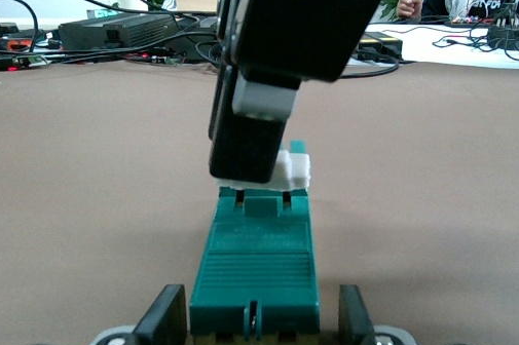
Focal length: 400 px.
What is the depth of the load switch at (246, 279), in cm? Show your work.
Physical size ≈ 4.3 cm
Edges: (195, 279), (317, 279)
Apparent size = 317 - 195 = 122 px
Distance from the camera = focal length * physical size / apparent size = 400 * 4.3 / 122 = 14.1 cm
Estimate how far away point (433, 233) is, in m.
0.216
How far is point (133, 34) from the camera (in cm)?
65.2
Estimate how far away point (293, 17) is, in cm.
11.0
